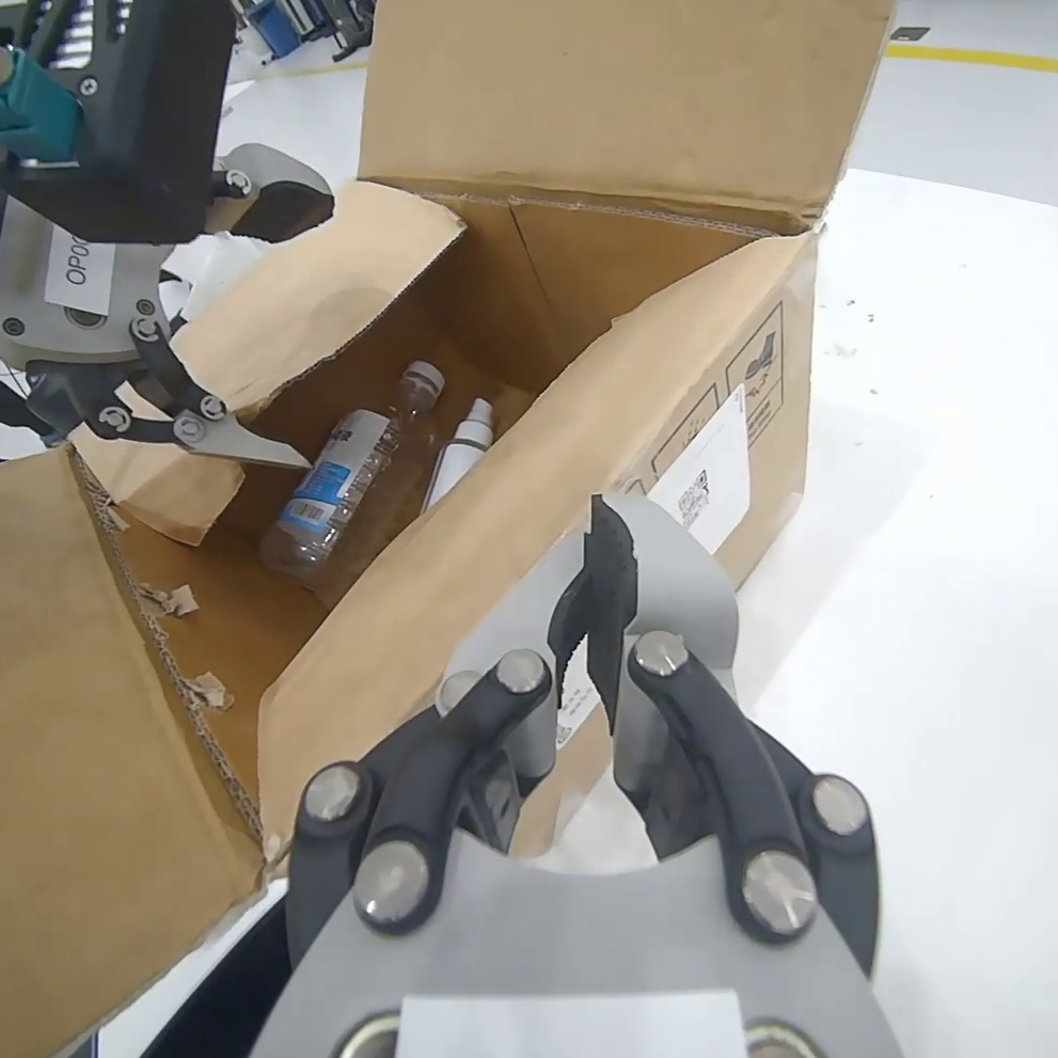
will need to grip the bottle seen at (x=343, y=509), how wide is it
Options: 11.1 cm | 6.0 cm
6.0 cm
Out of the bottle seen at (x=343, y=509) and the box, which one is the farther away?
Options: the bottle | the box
the bottle
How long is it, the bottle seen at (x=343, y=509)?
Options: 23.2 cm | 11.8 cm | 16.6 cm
16.6 cm
